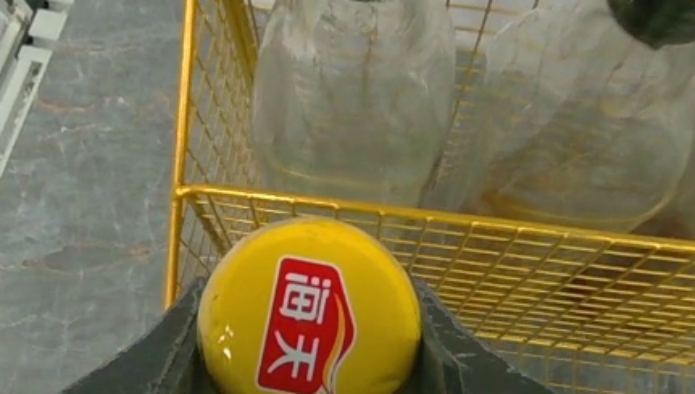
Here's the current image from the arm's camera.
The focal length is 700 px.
* **shallower of the point at [471, 238] and the point at [434, 307]:** The point at [434, 307].
* **shallower of the point at [147, 15] and the point at [355, 194]:** The point at [355, 194].
* **shallower of the point at [278, 21] and the point at [15, 238]:** The point at [278, 21].
* **the point at [273, 202] distance to camera:** 0.204 m.
* **estimated 3D distance, the point at [355, 194] to the point at [434, 307]:** 0.085 m.
* **d(the point at [273, 202], the point at [278, 21]):** 0.054 m.
